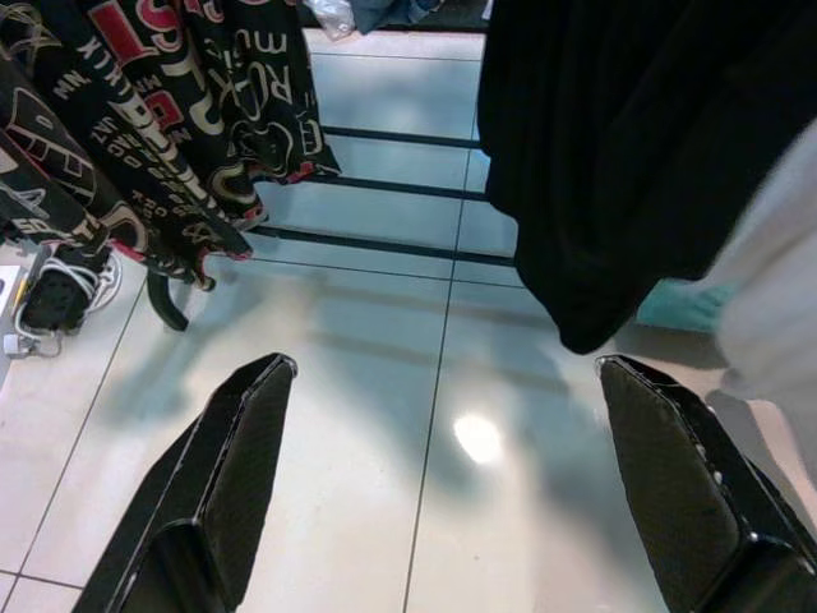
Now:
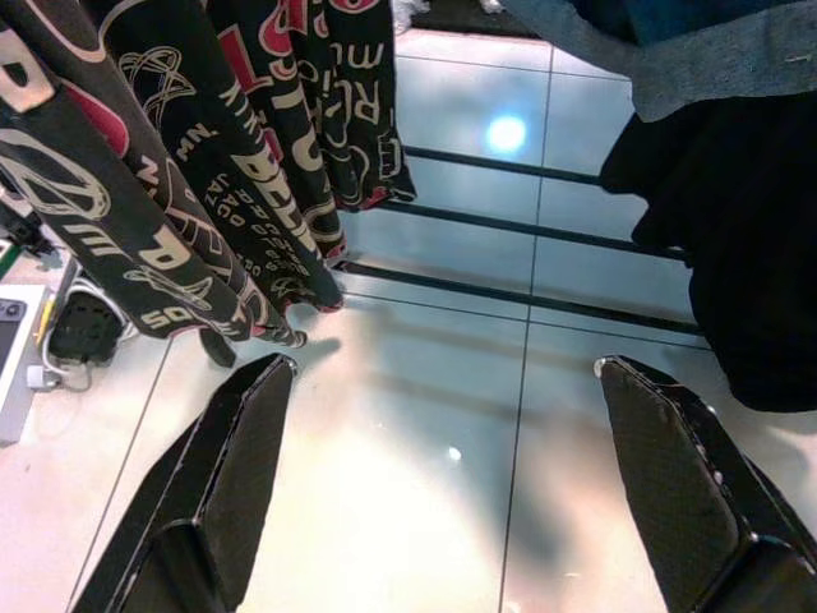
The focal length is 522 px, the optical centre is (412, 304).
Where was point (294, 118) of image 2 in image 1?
[186, 85]
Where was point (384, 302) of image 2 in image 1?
[320, 268]
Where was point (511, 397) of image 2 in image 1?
[433, 347]
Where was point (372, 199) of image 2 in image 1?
[300, 173]
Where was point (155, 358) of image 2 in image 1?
[117, 326]
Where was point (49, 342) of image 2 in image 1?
[22, 314]
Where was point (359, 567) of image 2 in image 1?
[291, 499]
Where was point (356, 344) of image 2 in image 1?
[294, 306]
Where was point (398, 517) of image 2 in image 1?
[328, 455]
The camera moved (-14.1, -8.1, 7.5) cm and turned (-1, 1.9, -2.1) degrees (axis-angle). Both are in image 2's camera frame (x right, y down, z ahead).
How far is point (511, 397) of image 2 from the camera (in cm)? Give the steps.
Same point in image 1: (433, 347)
Lens distortion: small
With the camera's turn undone = (433, 347) rotated by (1, -1.9, 2.1) degrees = (414, 338)
Parallax in x = 414 - 511 = -97 px
Pixels from centre = 414 - 412 = 2 px
Depth = (focal length * move right - pixels from centre * move ahead) / parallax = (522 * (-14.1) - 2 * 7.5) / (-97) = (-7360.2 - 15) / (-97) = -7375.2 / (-97) = 76.0 cm
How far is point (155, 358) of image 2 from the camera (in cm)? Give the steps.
Same point in image 1: (117, 326)
Lens distortion: small
With the camera's turn undone = (117, 326) rotated by (1, -1.9, 2.1) degrees = (93, 306)
Parallax in x = 93 - 155 = -62 px
Pixels from centre = 93 - 412 = -319 px
Depth = (focal length * move right - pixels from centre * move ahead) / parallax = (522 * (-14.1) - (-319) * 7.5) / (-62) = (-7360.2 - (-2392.5)) / (-62) = -4967.7 / (-62) = 80.1 cm
